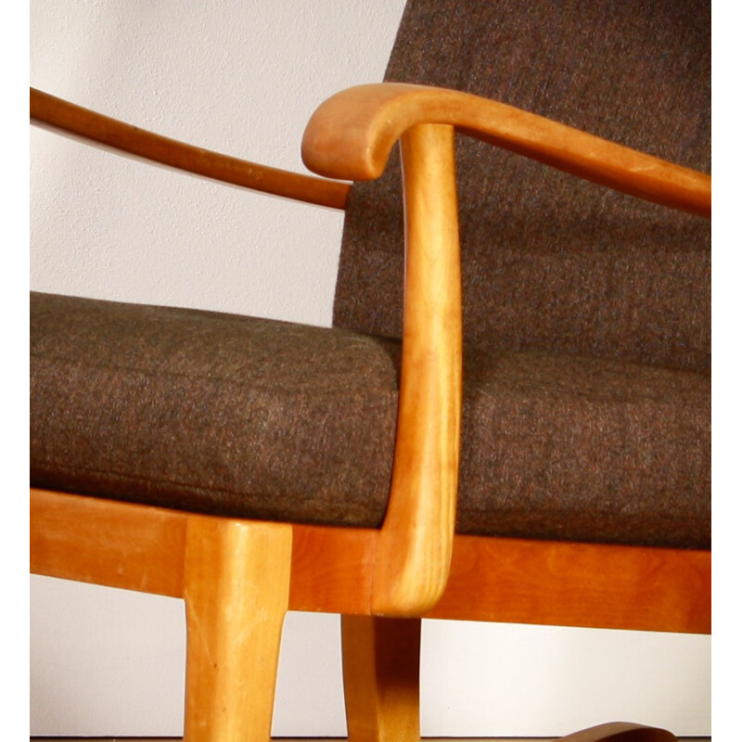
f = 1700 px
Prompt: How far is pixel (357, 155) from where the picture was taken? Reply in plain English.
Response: The depth is 101.8 centimetres.

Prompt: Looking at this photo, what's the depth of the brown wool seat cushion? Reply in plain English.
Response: Roughly 108.6 centimetres from the viewpoint.

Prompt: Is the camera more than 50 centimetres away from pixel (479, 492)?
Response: Yep.

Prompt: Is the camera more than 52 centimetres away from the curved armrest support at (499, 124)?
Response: Yep.

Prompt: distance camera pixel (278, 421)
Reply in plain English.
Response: About 107.4 centimetres.

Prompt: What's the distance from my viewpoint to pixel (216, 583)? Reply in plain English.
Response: The depth is 108.5 centimetres.

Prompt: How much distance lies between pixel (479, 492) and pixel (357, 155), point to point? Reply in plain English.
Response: Close to 25.7 centimetres.

